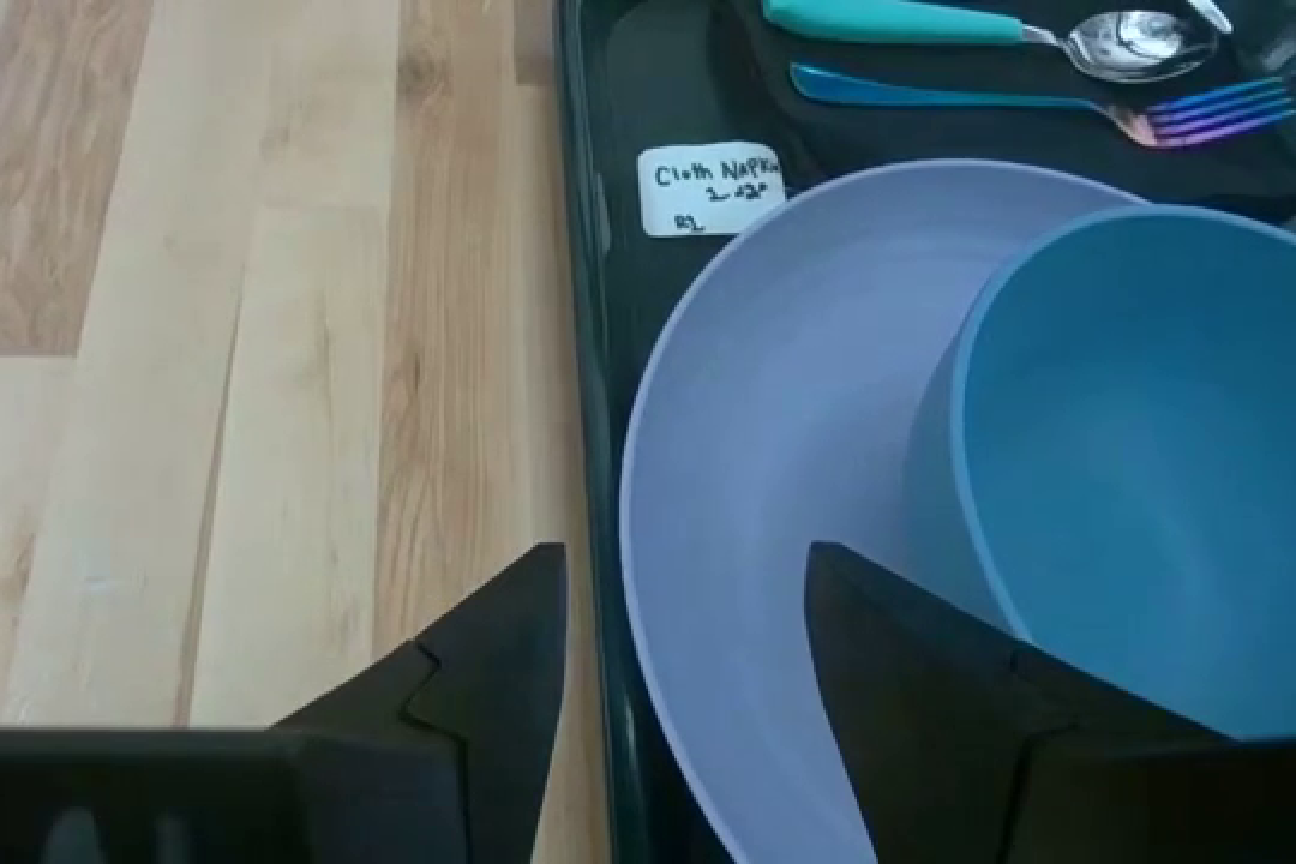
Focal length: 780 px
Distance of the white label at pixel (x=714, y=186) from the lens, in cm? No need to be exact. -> 27 cm
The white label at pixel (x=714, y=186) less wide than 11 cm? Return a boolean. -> True
